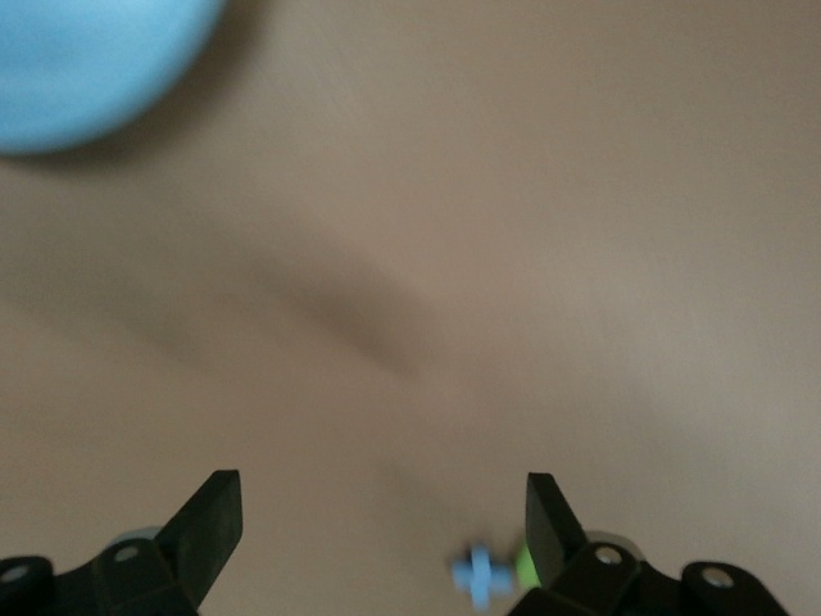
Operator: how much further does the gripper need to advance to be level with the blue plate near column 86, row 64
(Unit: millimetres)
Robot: Approximately 48 millimetres.
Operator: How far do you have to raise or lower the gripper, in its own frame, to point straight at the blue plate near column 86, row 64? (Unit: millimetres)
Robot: The gripper should go 159 millimetres up.
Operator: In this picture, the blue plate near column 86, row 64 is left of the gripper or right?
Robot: Pretty sure it's left.
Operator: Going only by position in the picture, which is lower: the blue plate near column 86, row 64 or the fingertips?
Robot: The fingertips are lower in the picture.
